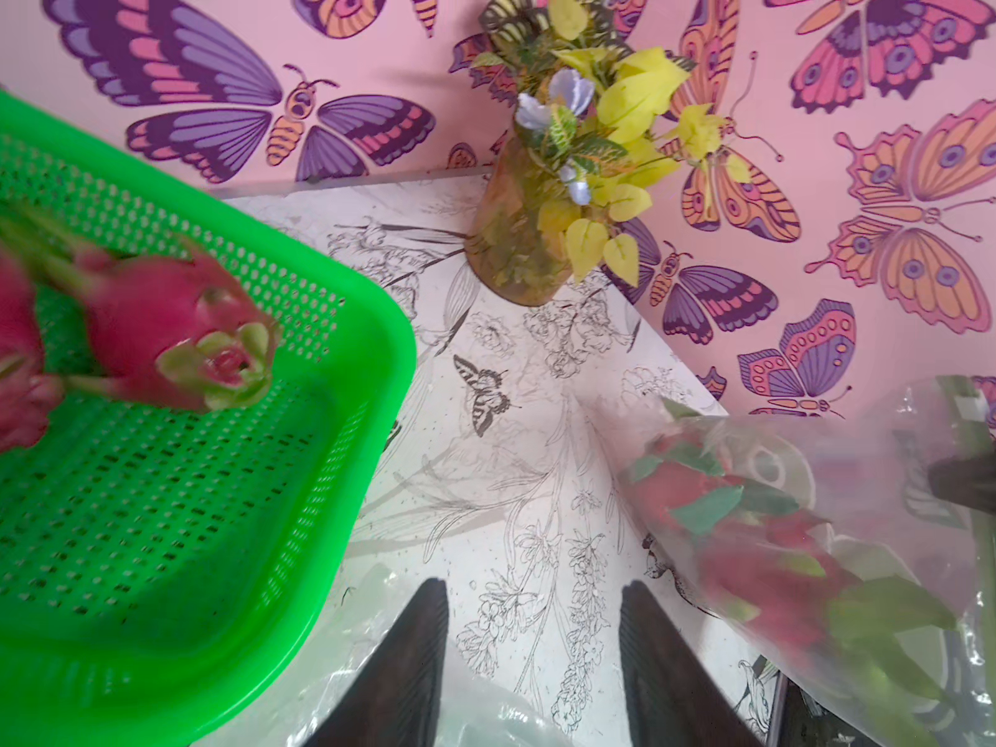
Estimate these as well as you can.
- hand lateral shift for the green basket at pixel (346, 452): 12 cm to the left
- gripper advance to level with the green basket at pixel (346, 452): 16 cm
